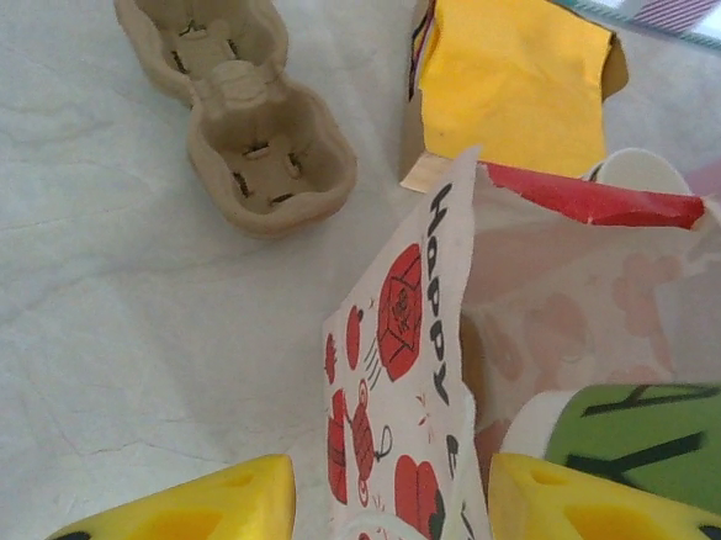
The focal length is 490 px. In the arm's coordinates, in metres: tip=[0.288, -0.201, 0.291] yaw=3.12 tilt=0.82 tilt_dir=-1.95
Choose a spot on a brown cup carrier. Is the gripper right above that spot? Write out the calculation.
Brown cup carrier: pixel (272, 157)
Spot straight below the gripper: (249, 457)
Gap right in the picture ≈ -0.003 m
Gap up in the picture ≈ 0.222 m
Picture right, in the arm's axes = (cos(yaw), sin(yaw)) = (cos(3.12), sin(3.12)) = (-1.000, 0.022)
Picture up, in the arm's axes = (-sin(yaw), cos(yaw)) = (-0.022, -1.000)
Move = gap right · picture right + gap up · picture up = -0.003 · (-1.000, 0.022) + 0.222 · (-0.022, -1.000) = (-0.002, -0.222) m
Target = tip + move = (0.288, -0.201) + (-0.002, -0.222) = (0.286, -0.423) m
Distance to move = √((-0.002)² + (-0.222)²) = 0.222 m
Lined up (within 0.02 m)? 0.222 ≥ 0.02, so no
